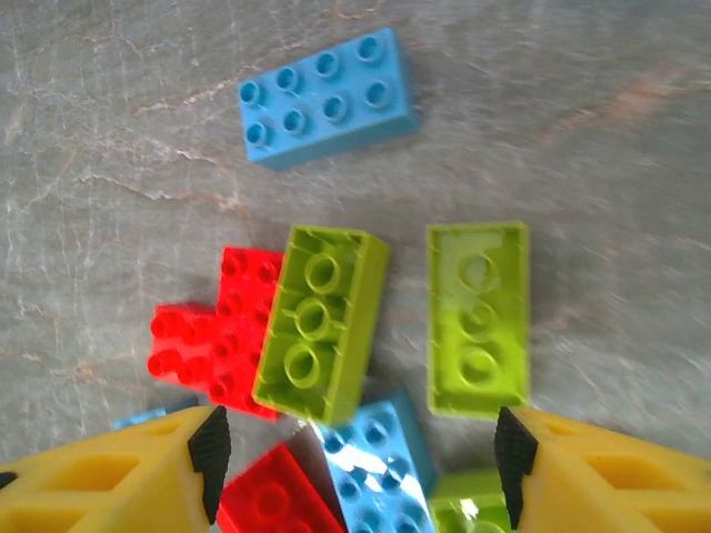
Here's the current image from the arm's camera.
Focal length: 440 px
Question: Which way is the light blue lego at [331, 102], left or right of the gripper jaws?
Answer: left

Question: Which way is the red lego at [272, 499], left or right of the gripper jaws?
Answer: left

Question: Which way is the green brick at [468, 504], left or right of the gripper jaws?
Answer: right

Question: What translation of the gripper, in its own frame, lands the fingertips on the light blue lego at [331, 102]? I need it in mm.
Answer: left: 10 millimetres, then up: 56 millimetres, then forward: 94 millimetres

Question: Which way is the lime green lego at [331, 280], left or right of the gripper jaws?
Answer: left

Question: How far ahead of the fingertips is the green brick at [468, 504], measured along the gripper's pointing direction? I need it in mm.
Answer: about 21 millimetres

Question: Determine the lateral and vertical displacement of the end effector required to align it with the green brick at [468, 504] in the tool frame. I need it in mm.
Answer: right: 34 millimetres, then down: 57 millimetres

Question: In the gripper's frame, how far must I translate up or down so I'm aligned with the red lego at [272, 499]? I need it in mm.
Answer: down: 77 millimetres

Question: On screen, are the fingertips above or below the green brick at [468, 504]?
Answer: above

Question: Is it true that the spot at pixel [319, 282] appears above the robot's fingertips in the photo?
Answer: yes

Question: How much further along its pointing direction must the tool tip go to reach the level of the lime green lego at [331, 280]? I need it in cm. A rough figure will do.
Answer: about 7 centimetres

